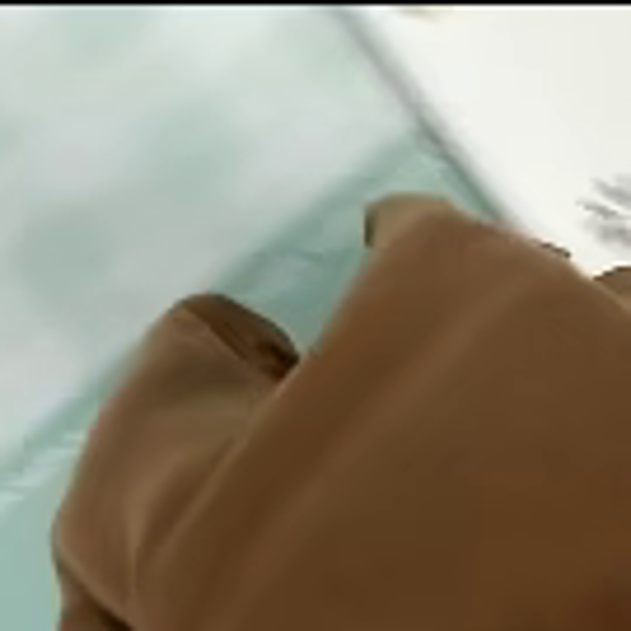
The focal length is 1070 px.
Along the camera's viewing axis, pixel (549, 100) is 52.5 cm out.
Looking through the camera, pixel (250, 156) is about 53.5 cm away.
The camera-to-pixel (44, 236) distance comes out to 53.9 cm.
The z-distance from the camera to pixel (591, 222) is 51.8 cm.
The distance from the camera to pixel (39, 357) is 53.6 cm.
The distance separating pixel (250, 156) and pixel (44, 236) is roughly 11.0 cm.
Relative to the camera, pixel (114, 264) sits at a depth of 53.5 cm.
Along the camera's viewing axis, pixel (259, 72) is 53.7 cm out.
